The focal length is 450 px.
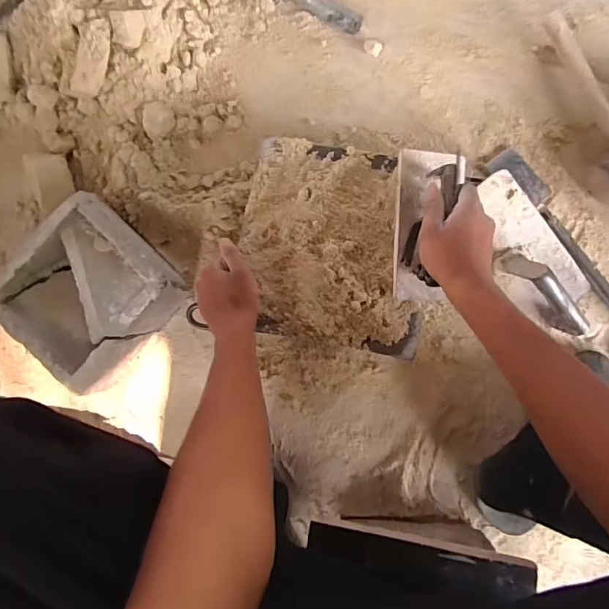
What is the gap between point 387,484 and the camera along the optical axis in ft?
2.199

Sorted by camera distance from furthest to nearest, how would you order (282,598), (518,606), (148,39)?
(148,39), (282,598), (518,606)

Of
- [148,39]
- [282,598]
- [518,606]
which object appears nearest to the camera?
[518,606]

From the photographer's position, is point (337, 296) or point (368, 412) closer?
point (337, 296)

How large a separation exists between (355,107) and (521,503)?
22.71 inches

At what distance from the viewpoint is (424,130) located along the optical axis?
2.219 feet

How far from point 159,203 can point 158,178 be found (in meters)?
0.042

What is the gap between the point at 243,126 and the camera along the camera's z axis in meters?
0.685

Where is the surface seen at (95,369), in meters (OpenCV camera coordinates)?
(-0.280, 0.085, 0.605)

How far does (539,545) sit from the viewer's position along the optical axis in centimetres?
65.7

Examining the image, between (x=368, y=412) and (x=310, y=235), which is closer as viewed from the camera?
(x=310, y=235)

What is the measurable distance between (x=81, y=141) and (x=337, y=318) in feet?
1.621

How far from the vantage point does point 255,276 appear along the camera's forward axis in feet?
1.850

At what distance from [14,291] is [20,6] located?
43.2 cm

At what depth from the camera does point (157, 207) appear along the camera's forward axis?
0.658m

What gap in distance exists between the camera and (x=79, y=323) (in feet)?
2.147

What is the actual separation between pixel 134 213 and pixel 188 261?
106 mm

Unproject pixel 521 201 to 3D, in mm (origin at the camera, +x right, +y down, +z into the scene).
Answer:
(292, -141, 613)

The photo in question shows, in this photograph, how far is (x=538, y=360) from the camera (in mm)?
384

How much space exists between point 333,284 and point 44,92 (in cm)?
54.2

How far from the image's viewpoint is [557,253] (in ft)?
2.103

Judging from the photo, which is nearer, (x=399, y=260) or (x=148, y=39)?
(x=399, y=260)

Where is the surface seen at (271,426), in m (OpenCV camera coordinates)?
(-0.050, 0.179, 0.687)
